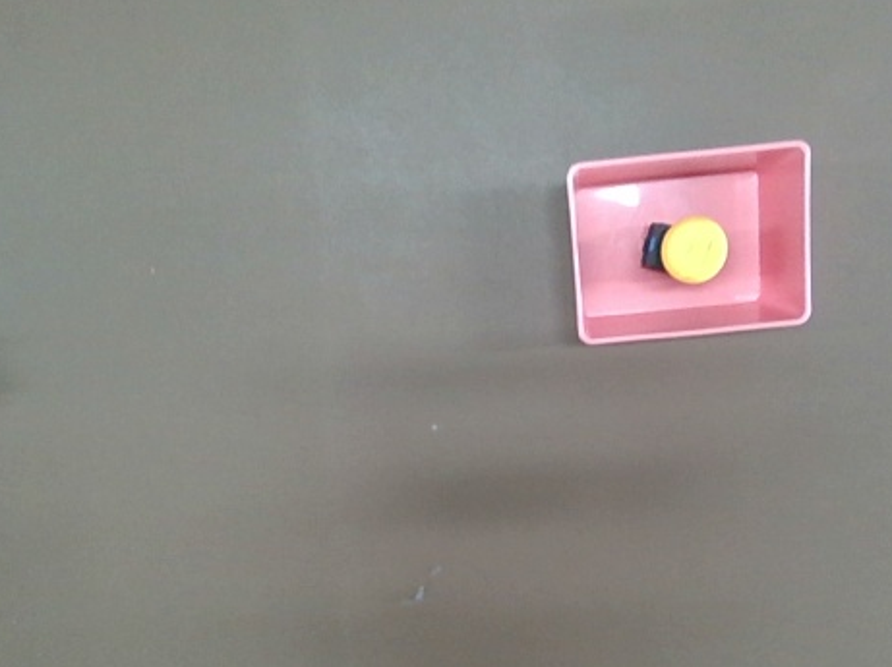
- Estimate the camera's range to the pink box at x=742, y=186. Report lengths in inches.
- Close to 20.0 in.
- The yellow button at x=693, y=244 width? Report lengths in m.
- Best guess: 0.038 m.
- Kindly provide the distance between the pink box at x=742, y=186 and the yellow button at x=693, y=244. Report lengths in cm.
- 10.4 cm
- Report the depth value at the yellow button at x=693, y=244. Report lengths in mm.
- 439 mm or so.
